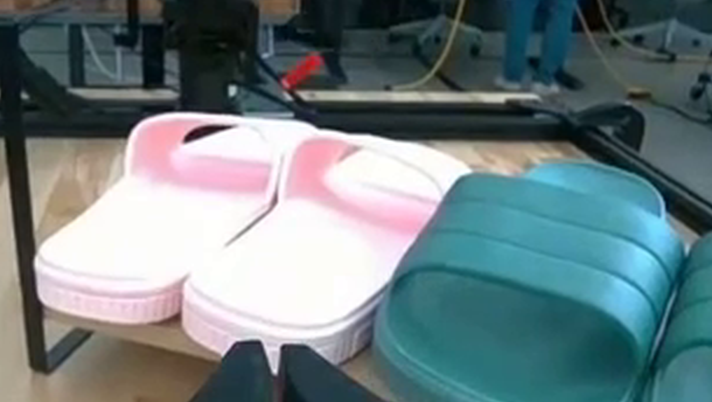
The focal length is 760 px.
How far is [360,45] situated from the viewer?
475.0 centimetres

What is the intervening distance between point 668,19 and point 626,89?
3.449 feet

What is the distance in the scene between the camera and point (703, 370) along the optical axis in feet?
0.979

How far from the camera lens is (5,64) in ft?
0.971

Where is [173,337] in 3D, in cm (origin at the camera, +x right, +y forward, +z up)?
(-8.2, 33.3, -6.1)

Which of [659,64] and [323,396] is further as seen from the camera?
[659,64]

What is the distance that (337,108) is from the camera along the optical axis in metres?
0.805

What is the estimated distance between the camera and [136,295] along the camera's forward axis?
321mm

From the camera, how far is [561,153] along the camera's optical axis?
773mm

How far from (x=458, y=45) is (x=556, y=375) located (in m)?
4.619

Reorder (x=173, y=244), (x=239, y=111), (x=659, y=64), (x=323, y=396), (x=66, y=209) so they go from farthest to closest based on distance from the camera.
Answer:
(x=659, y=64)
(x=239, y=111)
(x=66, y=209)
(x=173, y=244)
(x=323, y=396)

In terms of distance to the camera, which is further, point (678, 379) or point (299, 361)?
point (678, 379)

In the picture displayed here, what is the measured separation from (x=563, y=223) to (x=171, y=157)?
22.2 cm

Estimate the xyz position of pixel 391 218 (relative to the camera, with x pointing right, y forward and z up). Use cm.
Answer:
(1.6, 40.9, -0.9)

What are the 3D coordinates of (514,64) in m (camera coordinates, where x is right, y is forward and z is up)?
(0.784, 4.151, 0.693)

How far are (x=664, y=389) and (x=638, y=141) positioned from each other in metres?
0.568

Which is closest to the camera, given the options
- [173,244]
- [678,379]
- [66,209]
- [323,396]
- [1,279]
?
[323,396]

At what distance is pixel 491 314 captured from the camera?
307mm

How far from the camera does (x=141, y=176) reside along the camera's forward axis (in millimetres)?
435

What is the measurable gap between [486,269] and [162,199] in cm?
19.5

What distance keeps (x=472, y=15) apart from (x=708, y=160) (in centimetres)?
164.0

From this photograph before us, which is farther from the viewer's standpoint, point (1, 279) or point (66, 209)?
point (66, 209)

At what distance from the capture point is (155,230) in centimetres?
37.6
